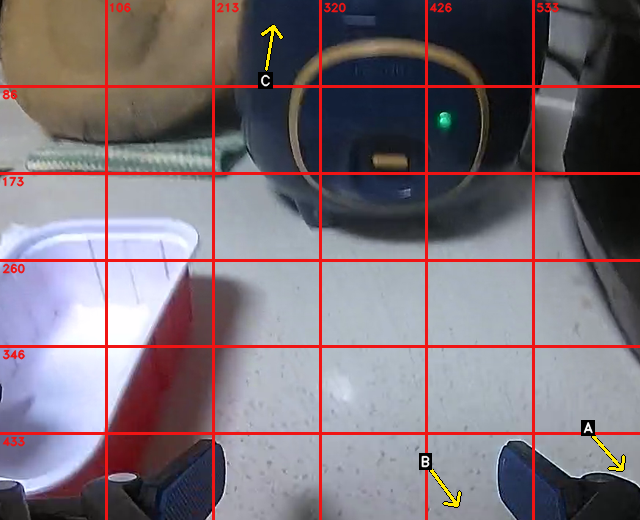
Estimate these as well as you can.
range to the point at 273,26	12.6 in
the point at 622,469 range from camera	8.2 in
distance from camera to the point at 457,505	7.9 in
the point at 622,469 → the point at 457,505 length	3.3 in
